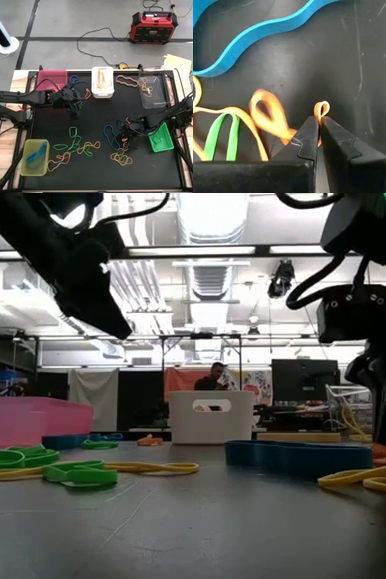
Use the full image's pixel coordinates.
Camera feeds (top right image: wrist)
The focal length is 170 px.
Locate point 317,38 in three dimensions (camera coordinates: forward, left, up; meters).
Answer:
(0.113, -0.019, 0.038)

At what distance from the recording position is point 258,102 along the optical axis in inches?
4.67

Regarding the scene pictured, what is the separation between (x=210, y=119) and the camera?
122 mm

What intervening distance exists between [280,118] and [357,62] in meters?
0.062

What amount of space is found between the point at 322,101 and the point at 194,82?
8.7 cm

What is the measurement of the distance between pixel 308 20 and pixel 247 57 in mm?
47

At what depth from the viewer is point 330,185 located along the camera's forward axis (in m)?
0.082

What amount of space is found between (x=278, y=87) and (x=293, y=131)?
3.1 cm

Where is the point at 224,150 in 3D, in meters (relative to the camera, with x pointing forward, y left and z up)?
(0.121, 0.043, -0.036)

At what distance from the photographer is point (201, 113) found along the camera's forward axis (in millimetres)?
123

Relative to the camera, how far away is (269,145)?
0.118 meters

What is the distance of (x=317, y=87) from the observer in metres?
0.114

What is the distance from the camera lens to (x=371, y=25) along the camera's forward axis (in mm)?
109

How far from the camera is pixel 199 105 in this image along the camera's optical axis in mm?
123

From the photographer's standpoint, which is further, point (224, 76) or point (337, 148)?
point (224, 76)

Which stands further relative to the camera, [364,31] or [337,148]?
[364,31]
